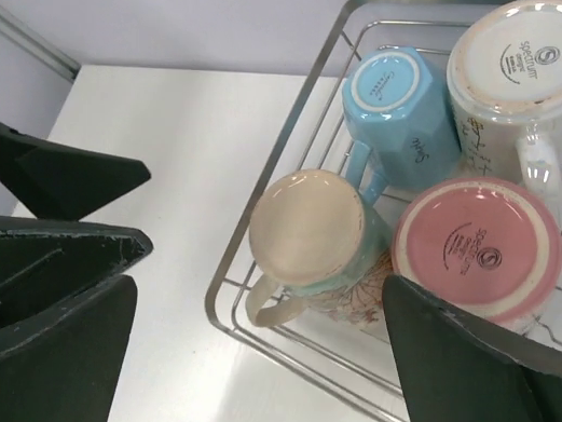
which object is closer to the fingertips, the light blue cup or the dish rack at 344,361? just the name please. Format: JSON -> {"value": "light blue cup"}
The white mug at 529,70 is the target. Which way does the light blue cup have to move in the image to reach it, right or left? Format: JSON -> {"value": "right"}
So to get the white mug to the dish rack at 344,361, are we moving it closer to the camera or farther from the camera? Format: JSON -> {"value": "farther"}
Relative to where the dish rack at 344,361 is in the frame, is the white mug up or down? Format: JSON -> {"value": "up"}
